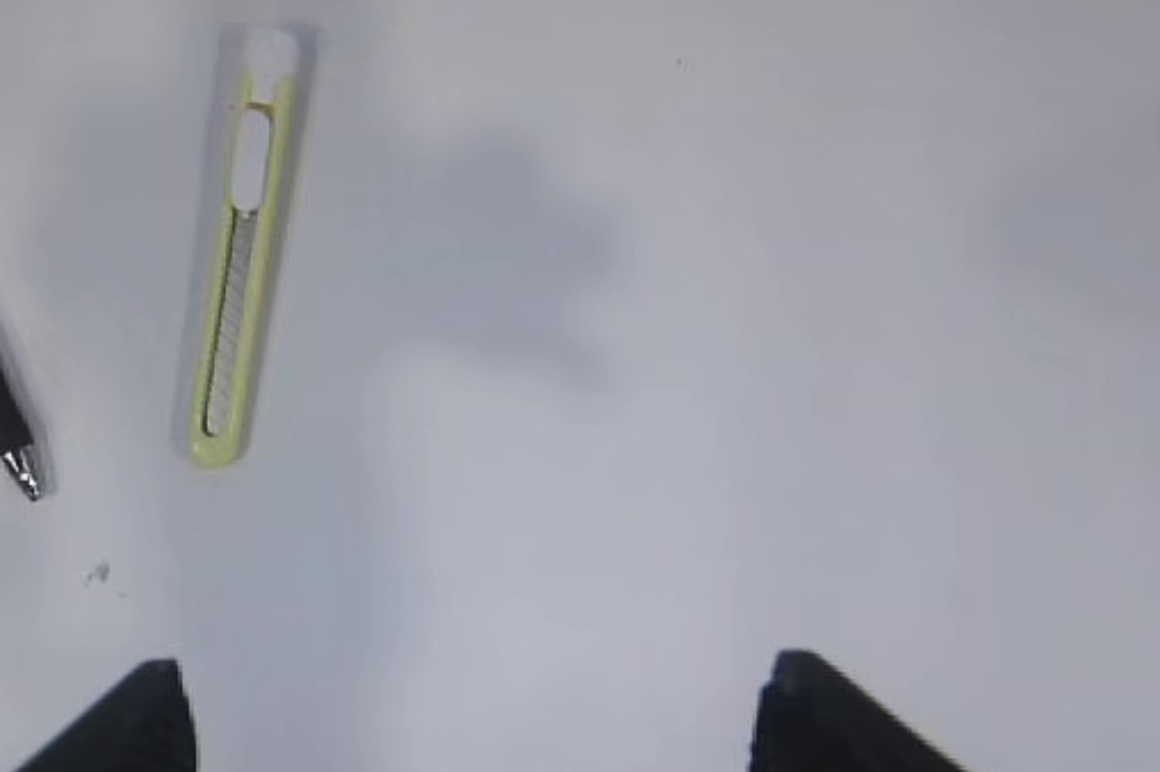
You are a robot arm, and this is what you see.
<question>The slim yellow-green plastic utility knife width, in millimetres?</question>
<answer>16 mm</answer>
<question>how long is the thing, the slim yellow-green plastic utility knife
Answer in millimetres.</question>
<answer>126 mm</answer>
<question>Could you estimate how far the slim yellow-green plastic utility knife is from the camera, in millimetres?</question>
<answer>318 mm</answer>
